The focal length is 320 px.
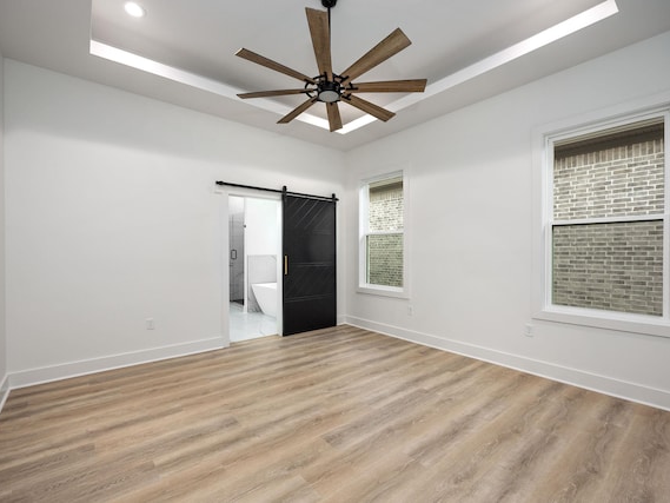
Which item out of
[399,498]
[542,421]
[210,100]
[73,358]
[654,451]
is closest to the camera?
[399,498]

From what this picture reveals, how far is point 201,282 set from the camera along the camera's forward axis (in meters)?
3.99

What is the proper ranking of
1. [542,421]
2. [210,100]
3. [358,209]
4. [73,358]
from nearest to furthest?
[542,421]
[73,358]
[210,100]
[358,209]

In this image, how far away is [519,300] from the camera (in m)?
3.42

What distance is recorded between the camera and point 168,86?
340 cm

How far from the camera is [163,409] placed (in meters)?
2.53

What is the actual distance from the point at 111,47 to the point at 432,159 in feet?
12.2

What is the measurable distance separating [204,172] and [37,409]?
2.81 m

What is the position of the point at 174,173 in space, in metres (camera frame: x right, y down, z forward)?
(-1.92, -0.93, 3.79)

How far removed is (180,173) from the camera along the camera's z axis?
384 cm

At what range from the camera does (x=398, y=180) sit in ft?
16.3

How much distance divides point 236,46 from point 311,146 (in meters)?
2.17

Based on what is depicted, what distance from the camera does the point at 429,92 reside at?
144 inches

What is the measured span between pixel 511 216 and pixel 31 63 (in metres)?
4.99

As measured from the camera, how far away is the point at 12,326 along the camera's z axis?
2.88 metres

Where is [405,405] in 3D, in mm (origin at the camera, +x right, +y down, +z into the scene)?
(576, 1257, 2602)

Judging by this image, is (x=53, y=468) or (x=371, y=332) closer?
(x=53, y=468)

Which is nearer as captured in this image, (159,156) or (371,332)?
(159,156)

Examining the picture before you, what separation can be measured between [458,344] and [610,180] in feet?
7.46

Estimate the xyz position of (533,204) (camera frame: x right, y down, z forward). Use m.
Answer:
(2.05, -0.49, 3.30)

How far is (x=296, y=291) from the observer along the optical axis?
489 cm

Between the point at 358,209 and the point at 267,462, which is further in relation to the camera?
the point at 358,209

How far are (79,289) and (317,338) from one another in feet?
9.36
